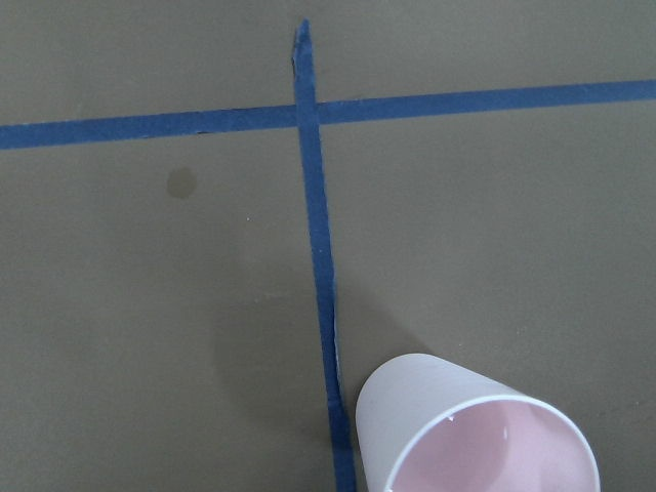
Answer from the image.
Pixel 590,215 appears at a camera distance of 9.8 inches.
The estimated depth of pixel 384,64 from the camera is 8.9 inches.
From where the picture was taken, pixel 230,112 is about 8.5 inches away.
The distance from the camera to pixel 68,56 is 8.1 inches.
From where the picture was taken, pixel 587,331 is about 9.9 inches away.
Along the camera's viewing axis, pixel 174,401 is 8.7 inches out.
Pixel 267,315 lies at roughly 8.9 inches from the camera.
